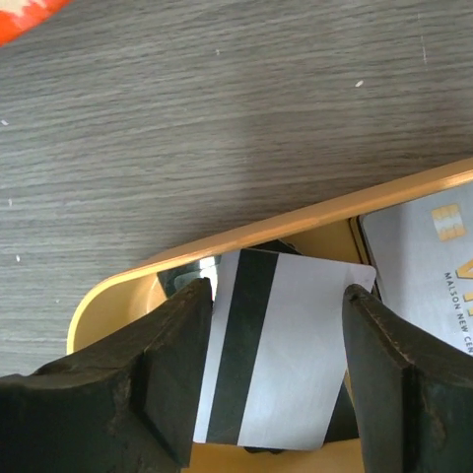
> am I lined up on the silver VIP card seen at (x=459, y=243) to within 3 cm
No.
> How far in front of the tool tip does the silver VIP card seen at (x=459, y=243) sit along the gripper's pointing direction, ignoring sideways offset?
0.7 cm.
